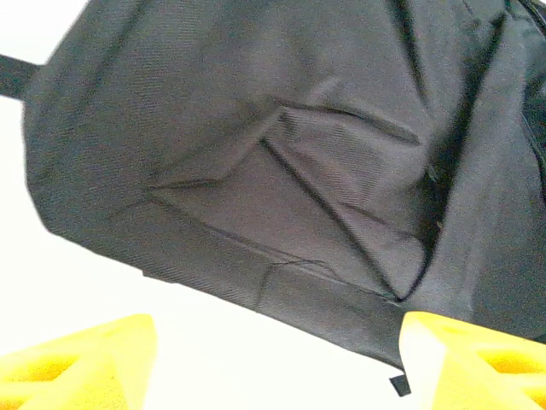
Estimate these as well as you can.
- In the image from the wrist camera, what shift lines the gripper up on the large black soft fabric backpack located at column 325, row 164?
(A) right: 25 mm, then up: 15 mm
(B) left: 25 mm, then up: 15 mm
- (A)
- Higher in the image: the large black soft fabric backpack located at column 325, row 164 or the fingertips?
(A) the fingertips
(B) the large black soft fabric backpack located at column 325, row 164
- (B)
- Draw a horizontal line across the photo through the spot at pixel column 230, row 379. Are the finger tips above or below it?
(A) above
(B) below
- (A)
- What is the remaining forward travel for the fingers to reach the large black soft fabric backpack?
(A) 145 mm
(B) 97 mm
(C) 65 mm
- (B)
